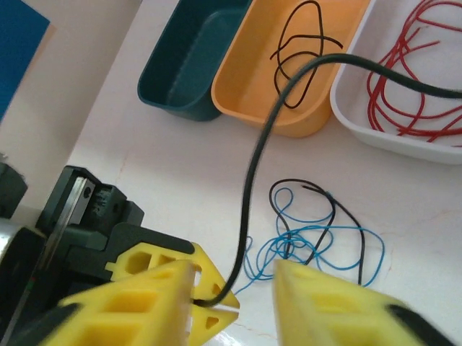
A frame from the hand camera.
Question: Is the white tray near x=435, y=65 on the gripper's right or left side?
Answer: right

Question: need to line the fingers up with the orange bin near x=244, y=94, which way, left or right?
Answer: right

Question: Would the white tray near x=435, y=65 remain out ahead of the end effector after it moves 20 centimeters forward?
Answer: yes

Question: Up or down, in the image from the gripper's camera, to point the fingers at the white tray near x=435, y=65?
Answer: up

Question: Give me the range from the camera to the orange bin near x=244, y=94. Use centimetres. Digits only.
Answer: 43.1

